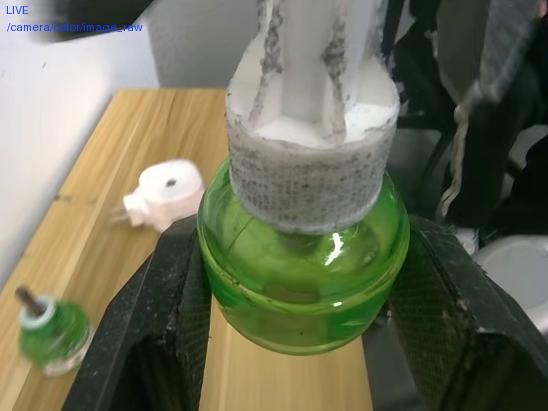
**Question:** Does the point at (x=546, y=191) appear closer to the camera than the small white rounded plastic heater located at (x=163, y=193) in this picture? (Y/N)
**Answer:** N

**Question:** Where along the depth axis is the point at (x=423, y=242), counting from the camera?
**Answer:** 74 millimetres

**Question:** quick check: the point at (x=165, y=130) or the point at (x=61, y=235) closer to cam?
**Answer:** the point at (x=61, y=235)

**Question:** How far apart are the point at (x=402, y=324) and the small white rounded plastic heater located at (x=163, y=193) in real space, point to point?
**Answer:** 278 millimetres

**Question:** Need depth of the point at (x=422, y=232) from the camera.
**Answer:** 76 millimetres

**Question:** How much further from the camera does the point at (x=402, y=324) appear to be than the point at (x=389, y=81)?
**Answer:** 27 millimetres

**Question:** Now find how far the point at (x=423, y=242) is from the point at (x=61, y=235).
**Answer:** 357 millimetres

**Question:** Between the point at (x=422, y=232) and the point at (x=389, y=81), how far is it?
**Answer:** 34 millimetres

